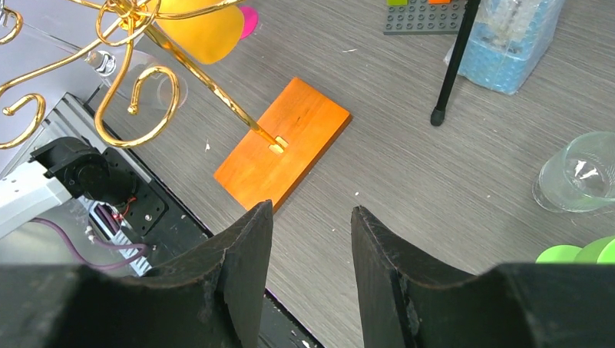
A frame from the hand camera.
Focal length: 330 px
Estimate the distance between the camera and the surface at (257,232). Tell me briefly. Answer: 0.114 m or so.
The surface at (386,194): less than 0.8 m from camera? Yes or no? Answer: yes
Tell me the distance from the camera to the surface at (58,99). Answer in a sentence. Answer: The surface at (58,99) sits about 0.740 m away.
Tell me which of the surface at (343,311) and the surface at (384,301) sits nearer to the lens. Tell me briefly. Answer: Going with the surface at (384,301).
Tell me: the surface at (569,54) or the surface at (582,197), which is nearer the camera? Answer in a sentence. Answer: The surface at (582,197) is nearer.
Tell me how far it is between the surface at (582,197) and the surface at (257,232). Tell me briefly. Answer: Approximately 0.336 m.
